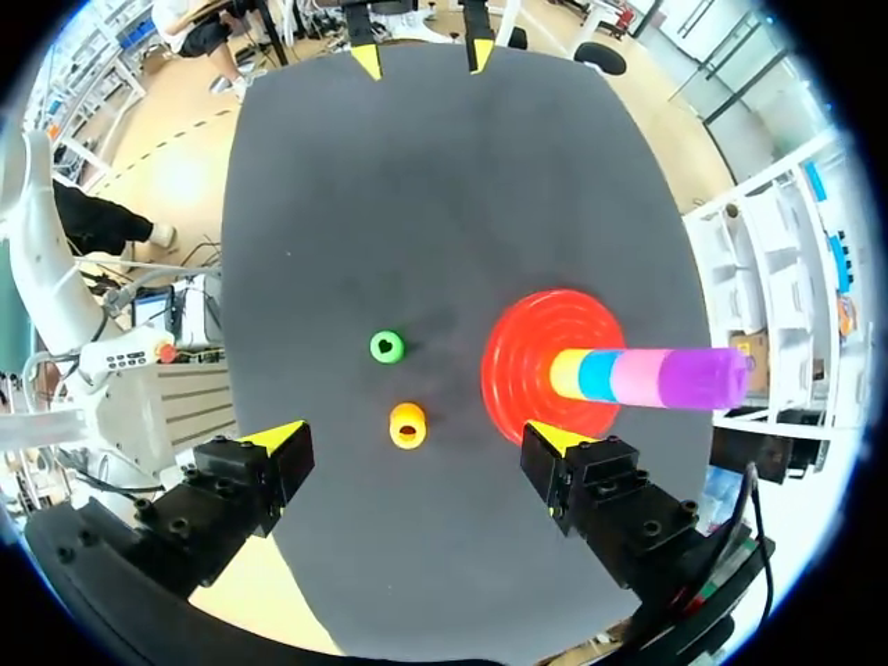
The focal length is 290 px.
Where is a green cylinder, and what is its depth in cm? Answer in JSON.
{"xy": [389, 346], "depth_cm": 23.1}
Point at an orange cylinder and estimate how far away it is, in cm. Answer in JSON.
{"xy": [408, 425], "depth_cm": 22.9}
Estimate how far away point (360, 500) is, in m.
0.256
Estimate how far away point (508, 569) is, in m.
0.247
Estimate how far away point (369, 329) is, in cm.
27.6
